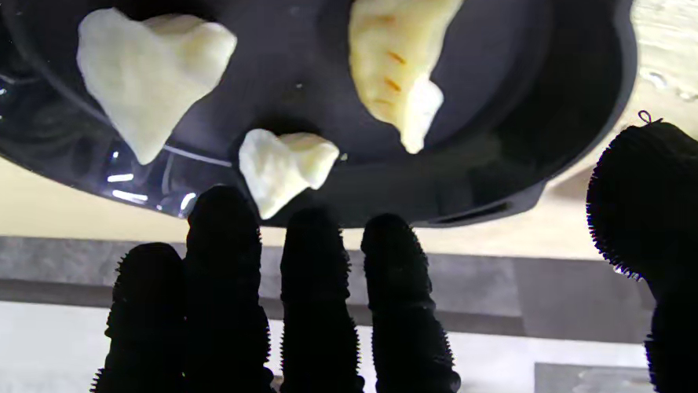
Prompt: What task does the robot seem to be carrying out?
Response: Handling food pieces in a dish

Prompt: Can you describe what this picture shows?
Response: Black gripper fingers reach toward a dark, glossy pan or dish holding three pale, dumpling-like pieces on a light wooden surface.

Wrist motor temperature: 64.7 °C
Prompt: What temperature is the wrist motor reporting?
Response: The wrist motor is reporting 64.7 °C.

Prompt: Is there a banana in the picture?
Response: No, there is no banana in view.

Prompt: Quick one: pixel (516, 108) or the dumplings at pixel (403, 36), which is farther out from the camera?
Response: Pixel (516, 108)

